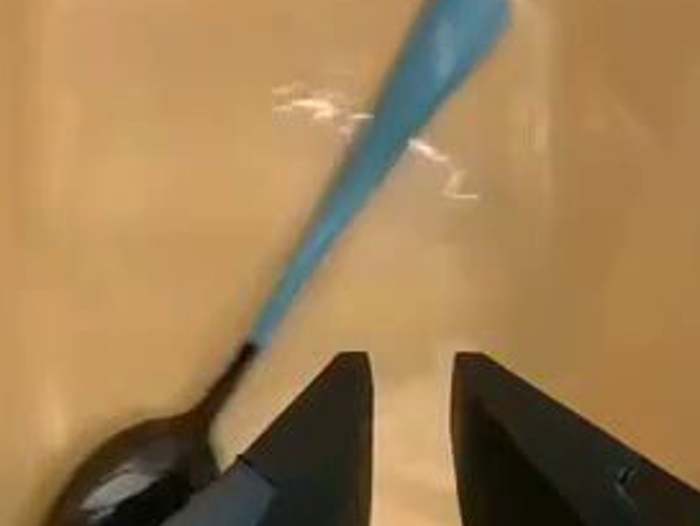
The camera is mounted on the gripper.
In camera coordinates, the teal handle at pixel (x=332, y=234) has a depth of 7.6 inches.
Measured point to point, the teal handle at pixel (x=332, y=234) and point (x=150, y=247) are 1.6 inches apart.
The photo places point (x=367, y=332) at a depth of 7.7 inches.
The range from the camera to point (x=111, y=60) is 7.2 inches.
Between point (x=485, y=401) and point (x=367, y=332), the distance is 4.2 inches.
